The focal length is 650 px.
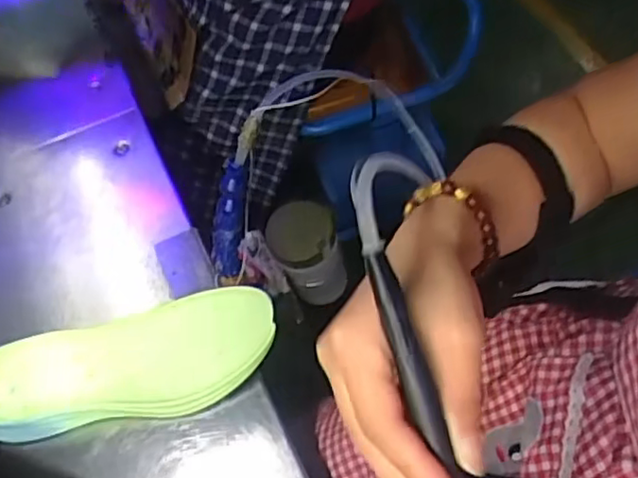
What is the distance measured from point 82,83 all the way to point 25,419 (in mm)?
428

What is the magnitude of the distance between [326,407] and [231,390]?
0.428 ft

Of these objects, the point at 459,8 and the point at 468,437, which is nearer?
the point at 468,437

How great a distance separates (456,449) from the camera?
0.26m

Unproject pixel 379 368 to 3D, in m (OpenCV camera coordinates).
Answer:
(0.024, 0.051, 0.254)

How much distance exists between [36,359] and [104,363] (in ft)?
0.20

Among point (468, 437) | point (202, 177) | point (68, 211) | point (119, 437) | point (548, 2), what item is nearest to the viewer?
point (468, 437)

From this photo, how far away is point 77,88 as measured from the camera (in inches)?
32.05

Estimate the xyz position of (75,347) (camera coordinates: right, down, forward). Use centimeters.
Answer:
(-22.3, 9.9, 60.3)

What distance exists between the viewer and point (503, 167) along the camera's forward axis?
355mm

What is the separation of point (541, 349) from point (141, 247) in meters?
0.41

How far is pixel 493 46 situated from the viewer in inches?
61.88

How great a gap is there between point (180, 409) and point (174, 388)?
0.063ft

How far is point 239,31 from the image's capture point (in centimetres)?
91.7

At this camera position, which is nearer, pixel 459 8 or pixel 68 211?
pixel 68 211

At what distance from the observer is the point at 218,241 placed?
23.90 inches

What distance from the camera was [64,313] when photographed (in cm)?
66.6

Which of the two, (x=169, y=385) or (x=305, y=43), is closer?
(x=169, y=385)

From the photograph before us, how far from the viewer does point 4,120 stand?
80.1 cm

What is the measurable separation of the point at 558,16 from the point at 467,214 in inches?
62.48

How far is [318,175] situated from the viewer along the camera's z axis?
1334mm

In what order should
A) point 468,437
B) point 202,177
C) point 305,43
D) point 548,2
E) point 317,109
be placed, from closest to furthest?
point 468,437 < point 305,43 < point 317,109 < point 202,177 < point 548,2

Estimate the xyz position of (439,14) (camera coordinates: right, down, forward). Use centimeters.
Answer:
(21.6, -40.0, 114.9)
